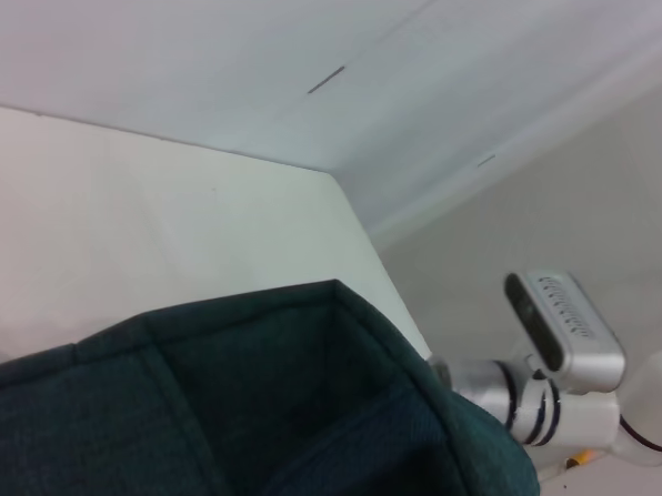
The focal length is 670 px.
Q1. Compute the depth of the spot at pixel <465, 335> in camera coordinates.
A1. 152.9 cm

Q2. Compute the depth of the spot at pixel <86, 199> in camera coordinates.
A2. 46.6 cm

Q3. Compute the depth of the spot at pixel <472, 229> in camera coordinates.
A3. 148.5 cm

Q4. Compute the depth of the spot at pixel <238, 92> in camera coordinates.
A4. 57.1 cm

